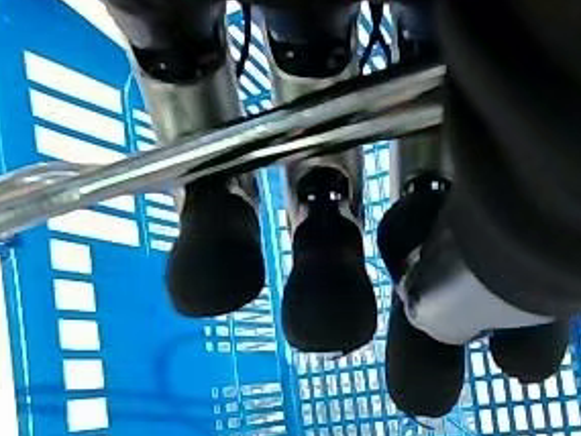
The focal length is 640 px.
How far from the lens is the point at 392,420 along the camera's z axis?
16.95 inches

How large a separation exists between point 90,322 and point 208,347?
9.0 centimetres

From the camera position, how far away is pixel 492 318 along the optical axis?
0.100 m

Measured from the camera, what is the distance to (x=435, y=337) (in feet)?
0.392

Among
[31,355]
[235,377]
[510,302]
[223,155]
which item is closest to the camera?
[510,302]

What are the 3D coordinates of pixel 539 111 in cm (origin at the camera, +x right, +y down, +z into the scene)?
(2.2, -0.9, 6.0)

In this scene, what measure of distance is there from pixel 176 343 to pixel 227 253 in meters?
0.239

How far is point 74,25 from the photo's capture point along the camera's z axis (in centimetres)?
34.0

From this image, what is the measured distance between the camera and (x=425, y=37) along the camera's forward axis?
0.389 feet

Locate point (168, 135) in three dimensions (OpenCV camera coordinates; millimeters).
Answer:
(-24, -16, 136)

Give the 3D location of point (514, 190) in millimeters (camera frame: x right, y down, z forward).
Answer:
(24, -3, 69)

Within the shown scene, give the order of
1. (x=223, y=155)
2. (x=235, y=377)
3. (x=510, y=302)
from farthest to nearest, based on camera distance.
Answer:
(x=235, y=377), (x=223, y=155), (x=510, y=302)

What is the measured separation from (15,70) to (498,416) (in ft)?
1.116

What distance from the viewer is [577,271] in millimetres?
71

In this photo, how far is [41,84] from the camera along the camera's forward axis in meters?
0.332

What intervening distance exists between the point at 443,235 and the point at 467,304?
0.011 meters

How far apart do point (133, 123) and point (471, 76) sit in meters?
0.325

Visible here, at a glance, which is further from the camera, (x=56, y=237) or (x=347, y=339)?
(x=56, y=237)

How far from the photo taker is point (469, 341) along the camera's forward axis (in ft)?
0.376

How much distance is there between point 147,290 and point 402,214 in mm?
225

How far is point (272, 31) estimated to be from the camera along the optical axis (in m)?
0.129

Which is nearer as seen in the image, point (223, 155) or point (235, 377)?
point (223, 155)
